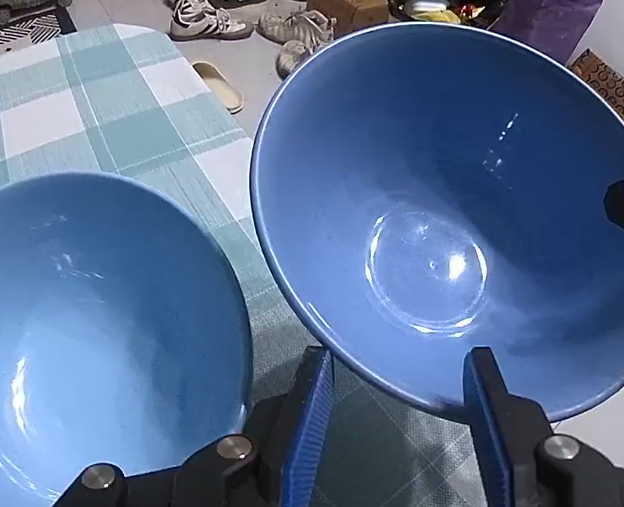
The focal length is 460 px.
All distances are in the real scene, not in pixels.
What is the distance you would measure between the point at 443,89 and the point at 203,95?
36.1cm

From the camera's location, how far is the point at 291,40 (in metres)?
1.602

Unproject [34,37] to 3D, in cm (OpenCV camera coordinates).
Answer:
(-116.3, -82.7, 145.7)

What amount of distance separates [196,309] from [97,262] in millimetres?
80

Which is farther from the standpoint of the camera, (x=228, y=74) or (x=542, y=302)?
(x=228, y=74)

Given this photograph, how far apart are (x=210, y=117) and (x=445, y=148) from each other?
12.84 inches

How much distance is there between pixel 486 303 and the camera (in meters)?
0.189

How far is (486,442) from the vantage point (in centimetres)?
8.2

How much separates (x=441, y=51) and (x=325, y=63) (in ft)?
0.192

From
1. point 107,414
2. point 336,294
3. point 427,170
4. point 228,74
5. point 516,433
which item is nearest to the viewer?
point 516,433

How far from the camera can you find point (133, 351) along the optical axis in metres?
0.280

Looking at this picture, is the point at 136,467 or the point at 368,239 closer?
the point at 368,239

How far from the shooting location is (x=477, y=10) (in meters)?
1.287

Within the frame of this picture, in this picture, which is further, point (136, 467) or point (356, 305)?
point (136, 467)

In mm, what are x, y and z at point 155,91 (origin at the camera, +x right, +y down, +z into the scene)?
(-181, -177, 475)

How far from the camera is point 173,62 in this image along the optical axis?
515mm

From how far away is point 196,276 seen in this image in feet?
0.781

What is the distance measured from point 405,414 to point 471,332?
0.497ft

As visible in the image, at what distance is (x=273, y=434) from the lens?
0.084 meters

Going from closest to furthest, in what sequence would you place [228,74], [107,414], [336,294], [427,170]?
[336,294] < [427,170] < [107,414] < [228,74]

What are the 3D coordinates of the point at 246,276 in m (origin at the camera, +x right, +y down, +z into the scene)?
(-0.051, 0.017, 0.357)

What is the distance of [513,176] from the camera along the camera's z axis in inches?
7.85

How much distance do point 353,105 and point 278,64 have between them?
1449mm
